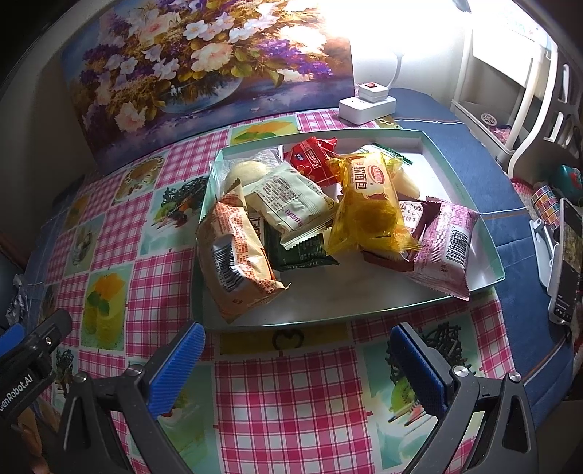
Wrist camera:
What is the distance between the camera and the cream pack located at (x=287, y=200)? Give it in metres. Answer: 0.183
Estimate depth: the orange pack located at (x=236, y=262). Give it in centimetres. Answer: 14.3
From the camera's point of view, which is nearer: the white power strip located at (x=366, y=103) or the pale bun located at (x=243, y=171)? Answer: pale bun
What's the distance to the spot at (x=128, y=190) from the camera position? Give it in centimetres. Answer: 31.1
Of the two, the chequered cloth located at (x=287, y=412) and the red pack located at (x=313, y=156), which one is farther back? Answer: red pack
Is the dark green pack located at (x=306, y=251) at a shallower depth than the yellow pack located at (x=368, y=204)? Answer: no
